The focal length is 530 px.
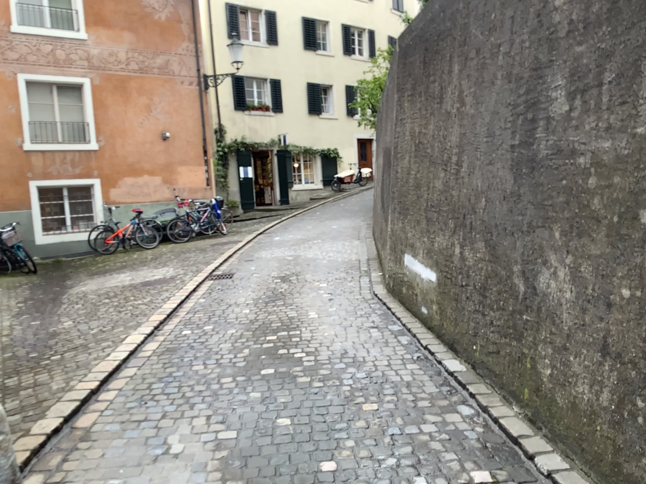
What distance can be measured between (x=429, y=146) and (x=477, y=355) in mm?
1871

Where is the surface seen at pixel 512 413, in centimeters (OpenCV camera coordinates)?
(108, 95, 296)

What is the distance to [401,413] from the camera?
3.13m

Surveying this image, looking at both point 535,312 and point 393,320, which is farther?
point 393,320

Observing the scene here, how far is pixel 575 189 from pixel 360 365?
2029mm

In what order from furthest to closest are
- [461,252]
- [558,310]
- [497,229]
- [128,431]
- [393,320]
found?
[393,320] > [461,252] > [497,229] > [128,431] > [558,310]

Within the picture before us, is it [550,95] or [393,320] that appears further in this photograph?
[393,320]

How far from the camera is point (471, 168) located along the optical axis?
3654mm

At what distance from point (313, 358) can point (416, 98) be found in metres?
2.57

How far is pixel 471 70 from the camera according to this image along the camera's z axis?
370 cm

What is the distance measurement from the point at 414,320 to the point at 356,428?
199 cm

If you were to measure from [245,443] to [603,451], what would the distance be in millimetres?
1719

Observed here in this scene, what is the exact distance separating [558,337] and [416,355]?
5.06 ft

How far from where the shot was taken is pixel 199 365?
4.07 metres

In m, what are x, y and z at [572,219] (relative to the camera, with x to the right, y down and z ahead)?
(1.21, -0.11, 2.52)

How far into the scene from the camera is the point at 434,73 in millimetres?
4480

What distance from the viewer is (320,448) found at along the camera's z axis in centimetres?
278

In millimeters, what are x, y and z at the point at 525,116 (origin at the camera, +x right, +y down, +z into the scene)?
(1157, -705, 2975)

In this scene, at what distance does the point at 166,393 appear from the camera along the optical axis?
3.57 meters

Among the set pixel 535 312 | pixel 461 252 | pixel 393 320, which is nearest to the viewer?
pixel 535 312

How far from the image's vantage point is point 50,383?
12.3 feet

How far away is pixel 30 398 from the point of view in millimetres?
3514

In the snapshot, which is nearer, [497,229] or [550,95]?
[550,95]
